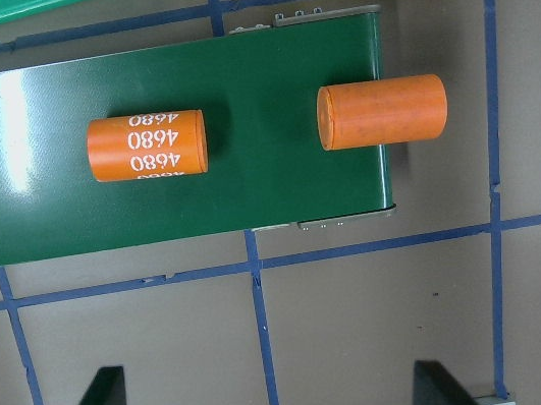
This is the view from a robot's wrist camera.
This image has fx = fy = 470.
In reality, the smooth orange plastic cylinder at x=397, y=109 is 4.3 centimetres wide.
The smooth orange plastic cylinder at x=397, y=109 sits 32.6 centimetres from the camera.
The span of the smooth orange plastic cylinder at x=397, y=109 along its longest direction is 8.7 centimetres.
